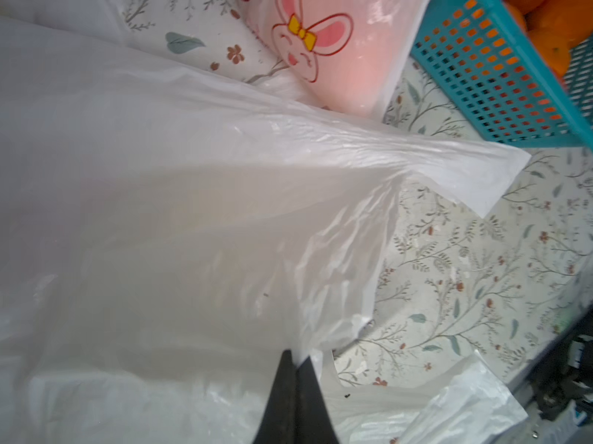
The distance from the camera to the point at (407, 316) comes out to 0.289 metres.
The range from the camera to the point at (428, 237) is 0.303 metres.
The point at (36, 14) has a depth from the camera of 0.182 metres.
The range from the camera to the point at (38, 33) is 0.178 metres.
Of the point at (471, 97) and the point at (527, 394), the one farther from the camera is the point at (527, 394).
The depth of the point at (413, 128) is 0.299 metres.
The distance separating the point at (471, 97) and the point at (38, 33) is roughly 0.403 metres.
